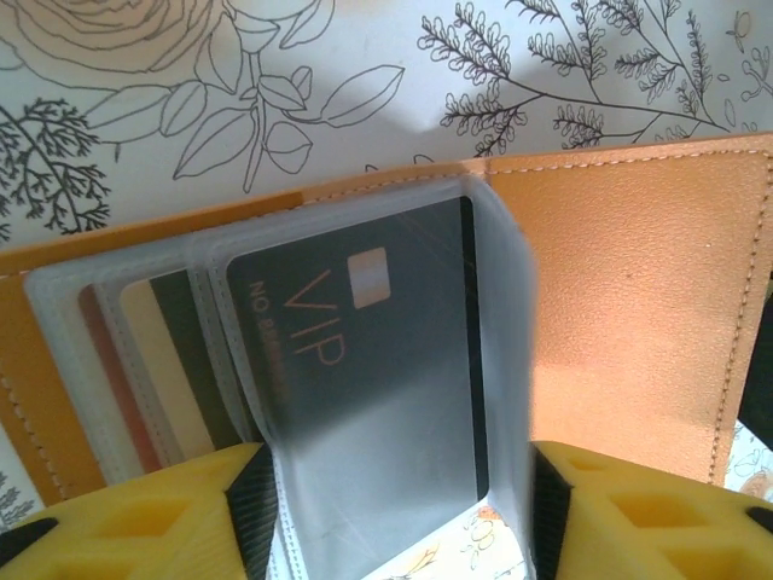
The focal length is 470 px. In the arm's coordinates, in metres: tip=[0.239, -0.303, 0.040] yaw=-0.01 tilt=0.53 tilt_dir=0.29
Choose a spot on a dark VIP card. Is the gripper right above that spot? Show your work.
Dark VIP card: pixel (362, 363)
Spot straight below the gripper: (373, 433)
Error right in the image ≈ -0.001 m
Error up in the image ≈ 0.018 m
Image right, in the arm's axes = (cos(yaw), sin(yaw)) = (cos(-0.01), sin(-0.01)) = (1.000, -0.010)
Image up, in the arm's axes = (-sin(yaw), cos(yaw)) = (0.010, 1.000)
Move = error right × image right + error up × image up = -0.001 × (1.000, -0.010) + 0.018 × (0.010, 1.000) = (-0.001, 0.018) m
Target = tip + move = (0.239, -0.303) + (-0.001, 0.018) = (0.238, -0.285) m
Length of the move = √((-0.001)² + 0.018²) = 0.018 m
Lined up (within 0.02 m)? 0.018 < 0.02, so yes
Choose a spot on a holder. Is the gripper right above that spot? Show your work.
Holder: pixel (628, 302)
Spot straight below the gripper: (373, 433)
Error right in the image ≈ 0.056 m
Error up in the image ≈ 0.027 m
Image right, in the arm's axes = (cos(yaw), sin(yaw)) = (cos(-0.01), sin(-0.01)) = (1.000, -0.010)
Image up, in the arm's axes = (-sin(yaw), cos(yaw)) = (0.010, 1.000)
Move = error right × image right + error up × image up = 0.056 × (1.000, -0.010) + 0.027 × (0.010, 1.000) = (0.056, 0.026) m
Target = tip + move = (0.239, -0.303) + (0.056, 0.026) = (0.295, -0.277) m
Length of the move = √(0.056² + 0.026²) = 0.062 m
Lined up (within 0.02 m)? 0.062 ≥ 0.02, so no
